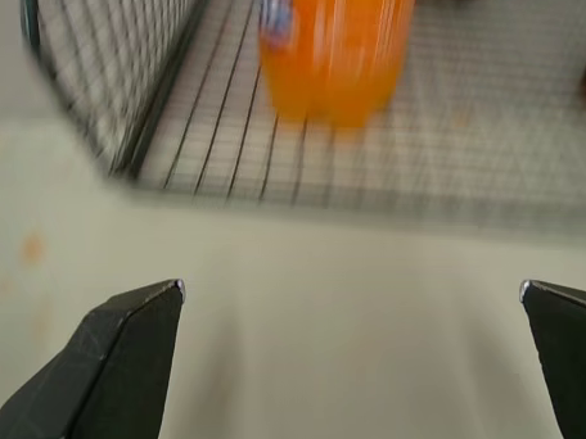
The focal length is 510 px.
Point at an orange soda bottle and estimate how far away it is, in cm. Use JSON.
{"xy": [334, 19], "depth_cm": 18.4}
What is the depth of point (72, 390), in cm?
6.4
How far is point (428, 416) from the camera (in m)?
0.155
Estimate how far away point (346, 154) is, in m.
0.235
